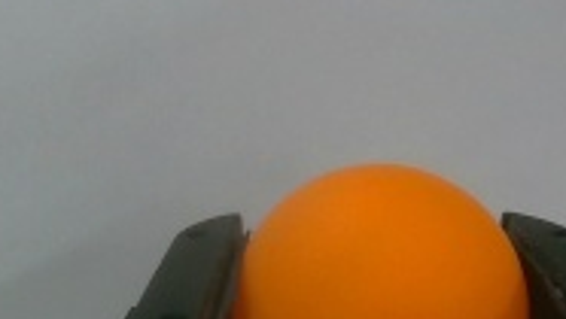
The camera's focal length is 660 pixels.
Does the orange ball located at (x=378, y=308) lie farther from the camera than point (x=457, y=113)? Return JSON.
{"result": false}

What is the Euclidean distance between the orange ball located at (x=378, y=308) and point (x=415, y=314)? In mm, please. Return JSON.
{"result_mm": 4}

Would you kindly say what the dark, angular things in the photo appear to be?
The gripper's fingers

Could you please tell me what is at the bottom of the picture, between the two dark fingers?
It looks like a smooth orange ball.

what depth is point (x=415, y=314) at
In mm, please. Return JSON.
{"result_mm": 66}

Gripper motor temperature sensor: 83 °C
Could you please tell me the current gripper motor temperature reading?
The gripper motor temperature reading is 83 °C.

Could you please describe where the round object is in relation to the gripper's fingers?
The round object is between the gripper's two fingers.

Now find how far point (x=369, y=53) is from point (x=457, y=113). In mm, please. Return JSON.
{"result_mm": 31}

